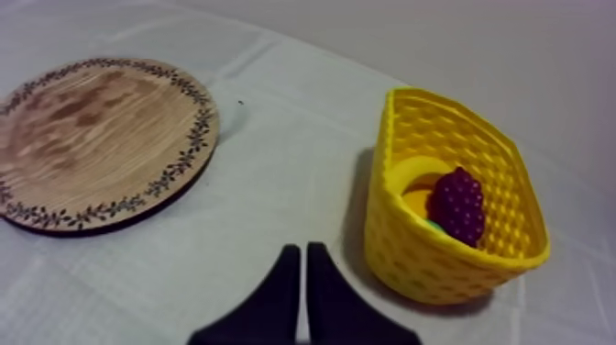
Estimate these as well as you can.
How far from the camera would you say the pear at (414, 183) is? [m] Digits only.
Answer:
0.404
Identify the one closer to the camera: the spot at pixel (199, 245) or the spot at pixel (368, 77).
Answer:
spot at pixel (199, 245)
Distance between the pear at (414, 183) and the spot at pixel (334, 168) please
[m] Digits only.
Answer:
0.095
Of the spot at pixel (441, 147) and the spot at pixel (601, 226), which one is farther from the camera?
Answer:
spot at pixel (601, 226)
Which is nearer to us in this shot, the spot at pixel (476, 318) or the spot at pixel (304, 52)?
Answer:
spot at pixel (476, 318)
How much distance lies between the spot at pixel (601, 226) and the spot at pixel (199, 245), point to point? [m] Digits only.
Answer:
0.673
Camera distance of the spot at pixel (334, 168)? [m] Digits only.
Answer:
0.410
